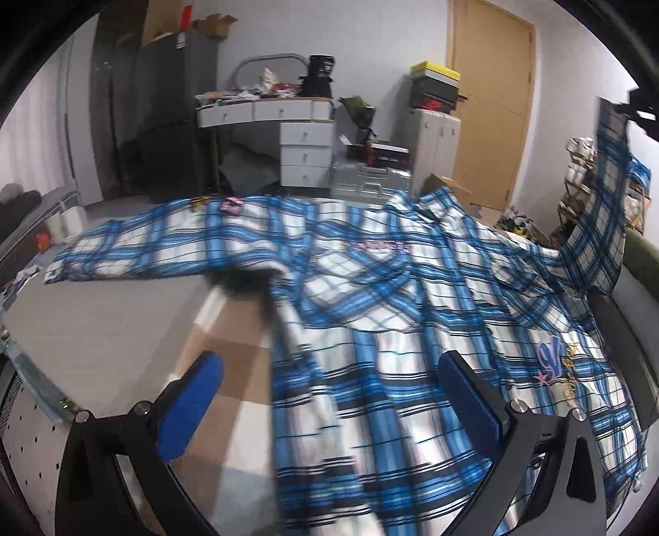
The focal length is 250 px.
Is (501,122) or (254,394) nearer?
(254,394)

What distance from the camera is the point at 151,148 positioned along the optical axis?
1423 mm

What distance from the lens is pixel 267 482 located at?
0.138 metres

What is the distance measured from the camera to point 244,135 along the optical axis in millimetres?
1632

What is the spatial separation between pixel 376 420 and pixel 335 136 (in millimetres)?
1867

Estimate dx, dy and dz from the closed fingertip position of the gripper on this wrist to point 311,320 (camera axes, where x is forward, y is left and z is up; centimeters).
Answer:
(13.7, 1.8, -0.8)

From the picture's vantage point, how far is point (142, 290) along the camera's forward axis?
225 millimetres

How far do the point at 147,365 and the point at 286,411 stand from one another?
4.75 inches

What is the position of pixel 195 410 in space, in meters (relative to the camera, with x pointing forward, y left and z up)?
(0.077, 0.050, -0.049)

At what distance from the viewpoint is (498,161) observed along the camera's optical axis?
5.775 ft

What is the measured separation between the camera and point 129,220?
315 mm

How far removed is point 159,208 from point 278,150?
1.600 m

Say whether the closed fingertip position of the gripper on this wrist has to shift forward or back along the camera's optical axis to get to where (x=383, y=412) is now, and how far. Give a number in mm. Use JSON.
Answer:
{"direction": "forward", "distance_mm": 40}

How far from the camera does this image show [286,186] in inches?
66.36

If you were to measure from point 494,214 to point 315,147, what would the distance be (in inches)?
67.90

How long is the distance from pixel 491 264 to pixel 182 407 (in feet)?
1.573

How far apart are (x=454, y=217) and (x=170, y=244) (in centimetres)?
54.9

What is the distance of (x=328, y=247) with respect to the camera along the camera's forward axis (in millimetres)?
386

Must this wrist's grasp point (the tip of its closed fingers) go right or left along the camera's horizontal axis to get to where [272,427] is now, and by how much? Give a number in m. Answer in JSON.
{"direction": "left", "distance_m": 0.044}

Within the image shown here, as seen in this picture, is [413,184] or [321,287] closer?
[321,287]

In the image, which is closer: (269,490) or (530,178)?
(269,490)

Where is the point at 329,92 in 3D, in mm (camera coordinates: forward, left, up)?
(1369, -6, 1260)

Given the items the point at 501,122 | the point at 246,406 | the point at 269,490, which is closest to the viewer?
the point at 269,490

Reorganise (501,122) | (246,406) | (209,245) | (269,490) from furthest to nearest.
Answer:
(501,122) > (209,245) > (246,406) > (269,490)

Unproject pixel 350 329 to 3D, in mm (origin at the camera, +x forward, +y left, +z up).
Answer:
(256, -22, -49)

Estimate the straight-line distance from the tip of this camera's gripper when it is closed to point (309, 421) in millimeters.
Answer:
75

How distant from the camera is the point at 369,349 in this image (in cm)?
23.2
